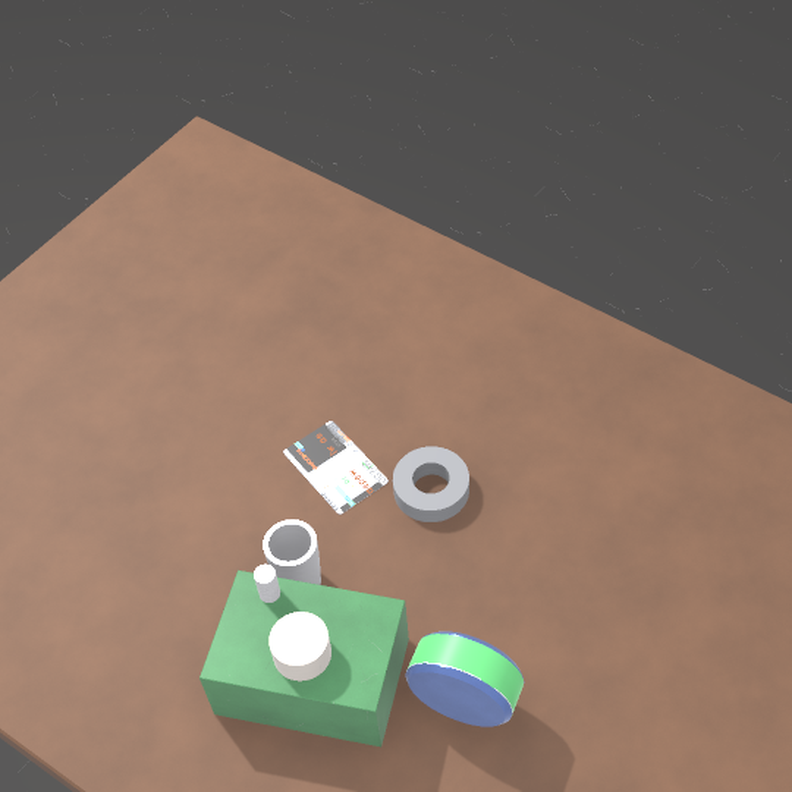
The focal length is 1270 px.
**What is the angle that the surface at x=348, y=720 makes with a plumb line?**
0°

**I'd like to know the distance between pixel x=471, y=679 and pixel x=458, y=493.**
20.8 centimeters

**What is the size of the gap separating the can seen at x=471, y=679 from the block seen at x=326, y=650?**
1.1 centimeters

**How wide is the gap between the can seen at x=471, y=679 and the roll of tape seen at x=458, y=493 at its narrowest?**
13.4 centimeters

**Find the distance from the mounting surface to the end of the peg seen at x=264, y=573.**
3.1 centimeters

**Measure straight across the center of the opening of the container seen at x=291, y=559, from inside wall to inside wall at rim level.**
3.4 centimeters

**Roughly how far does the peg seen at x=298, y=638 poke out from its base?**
2.6 centimeters

